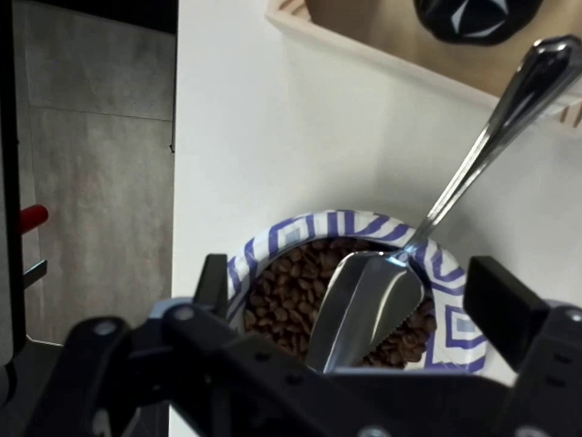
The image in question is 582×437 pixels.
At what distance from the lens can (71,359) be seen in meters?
0.094

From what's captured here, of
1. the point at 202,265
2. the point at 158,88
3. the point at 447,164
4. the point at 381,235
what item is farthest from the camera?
the point at 158,88

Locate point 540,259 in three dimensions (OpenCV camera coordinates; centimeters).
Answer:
(13.9, 2.3, 25.9)

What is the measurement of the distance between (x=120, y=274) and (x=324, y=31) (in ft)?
4.128

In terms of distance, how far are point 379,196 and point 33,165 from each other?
1225mm

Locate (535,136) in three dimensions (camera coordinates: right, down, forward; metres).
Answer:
(0.126, -0.042, 0.239)

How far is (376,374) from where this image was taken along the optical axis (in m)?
0.098

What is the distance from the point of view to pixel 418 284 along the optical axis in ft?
0.795

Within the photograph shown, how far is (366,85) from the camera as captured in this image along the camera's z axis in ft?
0.781

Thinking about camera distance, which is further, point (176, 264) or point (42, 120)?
point (42, 120)

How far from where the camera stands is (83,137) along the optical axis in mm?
1159

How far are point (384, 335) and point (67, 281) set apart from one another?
1.292 meters

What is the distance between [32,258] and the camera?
4.247ft

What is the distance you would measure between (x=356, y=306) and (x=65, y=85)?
3.723 feet

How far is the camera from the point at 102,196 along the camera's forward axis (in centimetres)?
121.1

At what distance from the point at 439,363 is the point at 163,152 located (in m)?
1.027

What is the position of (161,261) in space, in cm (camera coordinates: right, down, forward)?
(-38.0, 12.7, 127.9)

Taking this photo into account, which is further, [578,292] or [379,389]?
[578,292]

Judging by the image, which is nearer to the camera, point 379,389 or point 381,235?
point 379,389

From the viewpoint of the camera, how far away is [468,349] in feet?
0.785

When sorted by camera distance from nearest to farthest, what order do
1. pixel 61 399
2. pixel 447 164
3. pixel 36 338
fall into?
pixel 61 399
pixel 447 164
pixel 36 338

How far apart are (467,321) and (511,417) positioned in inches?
6.63

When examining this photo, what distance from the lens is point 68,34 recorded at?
1.074 metres
